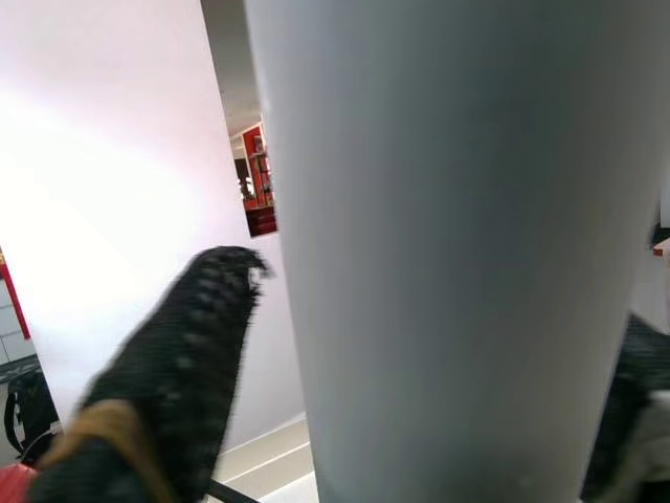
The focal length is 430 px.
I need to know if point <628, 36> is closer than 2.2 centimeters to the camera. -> no
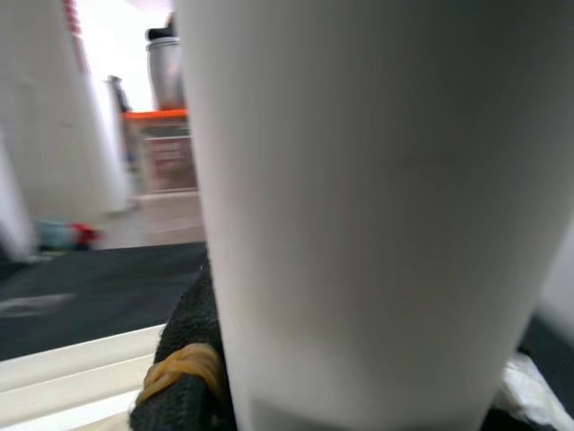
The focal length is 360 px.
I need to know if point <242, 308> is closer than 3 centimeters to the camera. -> no
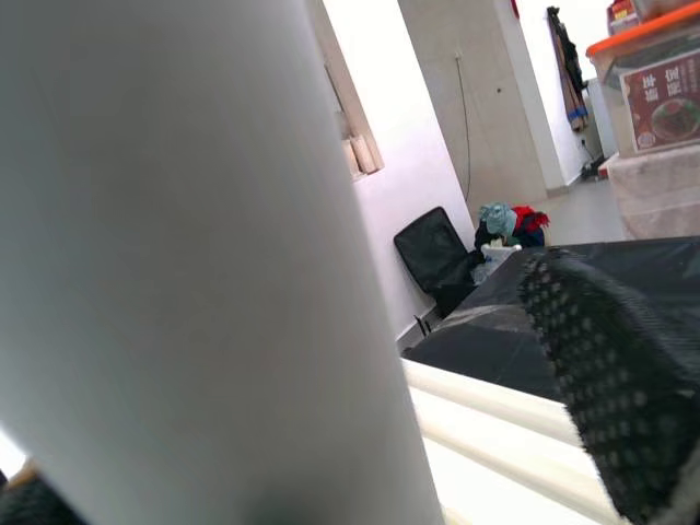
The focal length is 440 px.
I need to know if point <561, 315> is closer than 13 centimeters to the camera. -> yes
